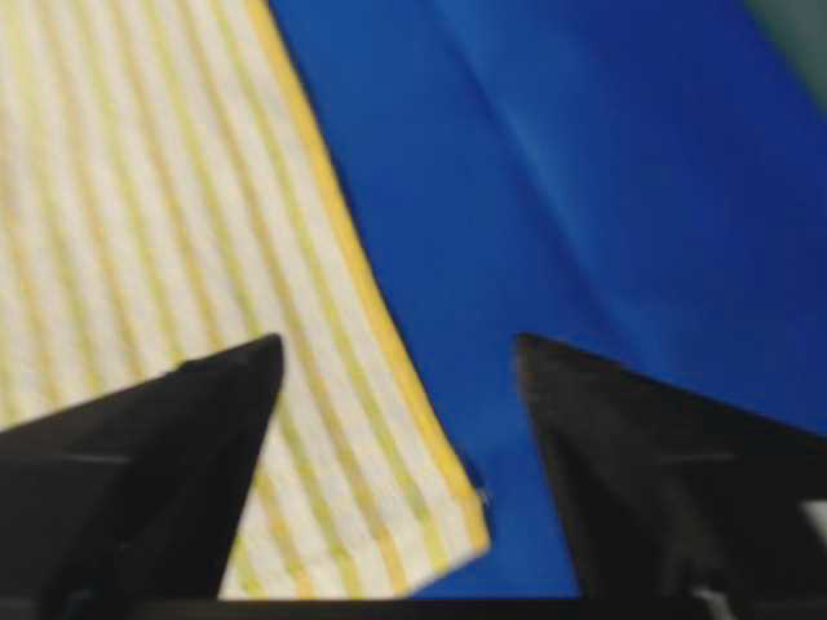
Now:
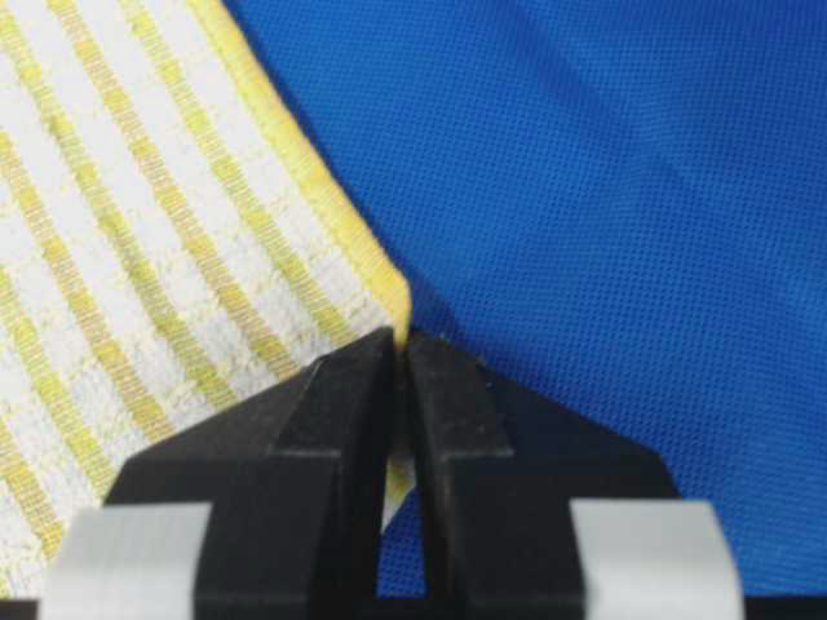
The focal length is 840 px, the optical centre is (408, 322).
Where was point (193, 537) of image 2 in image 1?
moved
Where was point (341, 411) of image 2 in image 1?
on the gripper
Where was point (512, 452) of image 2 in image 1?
on the gripper
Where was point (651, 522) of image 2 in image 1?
moved
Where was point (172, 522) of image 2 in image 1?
moved
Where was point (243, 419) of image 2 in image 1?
on the gripper
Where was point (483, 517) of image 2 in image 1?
on the gripper
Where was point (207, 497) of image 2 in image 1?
on the gripper
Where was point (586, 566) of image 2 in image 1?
moved
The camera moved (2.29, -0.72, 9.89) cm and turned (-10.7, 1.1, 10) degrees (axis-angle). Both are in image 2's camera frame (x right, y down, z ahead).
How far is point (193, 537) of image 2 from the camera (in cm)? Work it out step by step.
Same point in image 1: it moved, so can't triangulate
Depth ≈ 7.7 cm
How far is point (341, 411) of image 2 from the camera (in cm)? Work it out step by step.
Same point in image 1: it moves with the camera, so can't triangulate
Depth ≈ 10.3 cm
